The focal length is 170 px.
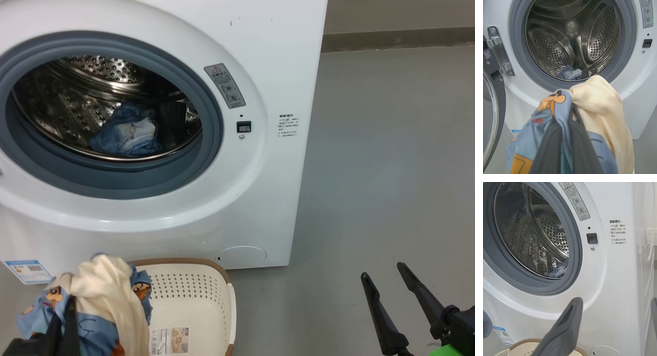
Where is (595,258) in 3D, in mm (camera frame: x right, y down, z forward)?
(55, -23, 370)

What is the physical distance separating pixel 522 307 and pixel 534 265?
14.8 cm

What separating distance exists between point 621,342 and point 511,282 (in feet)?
1.166

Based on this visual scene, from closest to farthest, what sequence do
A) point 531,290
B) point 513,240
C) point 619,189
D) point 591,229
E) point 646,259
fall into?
point 619,189
point 591,229
point 646,259
point 531,290
point 513,240

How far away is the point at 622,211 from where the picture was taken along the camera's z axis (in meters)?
0.281

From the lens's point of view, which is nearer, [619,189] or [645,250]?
[619,189]

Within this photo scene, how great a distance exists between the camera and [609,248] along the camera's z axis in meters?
0.323

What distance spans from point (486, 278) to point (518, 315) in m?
0.147

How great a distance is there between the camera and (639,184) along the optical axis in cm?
28.9

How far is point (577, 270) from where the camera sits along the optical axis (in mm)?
411

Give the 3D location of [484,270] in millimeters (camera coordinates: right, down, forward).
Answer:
(-245, 6, 569)

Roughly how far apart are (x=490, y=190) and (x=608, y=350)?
20.55 inches

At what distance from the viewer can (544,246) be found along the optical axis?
2.473 ft

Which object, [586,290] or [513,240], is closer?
[586,290]

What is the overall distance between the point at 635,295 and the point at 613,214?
0.174 metres

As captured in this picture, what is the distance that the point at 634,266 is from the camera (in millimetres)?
317

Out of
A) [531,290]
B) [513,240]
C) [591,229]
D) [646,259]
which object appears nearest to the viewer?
[591,229]

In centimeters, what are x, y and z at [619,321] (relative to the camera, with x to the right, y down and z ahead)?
(11.9, 12.7, 40.3)

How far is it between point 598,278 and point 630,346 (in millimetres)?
213

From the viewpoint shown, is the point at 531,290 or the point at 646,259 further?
the point at 531,290

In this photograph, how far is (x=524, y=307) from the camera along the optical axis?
1.880ft

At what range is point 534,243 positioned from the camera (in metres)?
0.745

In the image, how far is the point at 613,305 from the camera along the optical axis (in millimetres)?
389
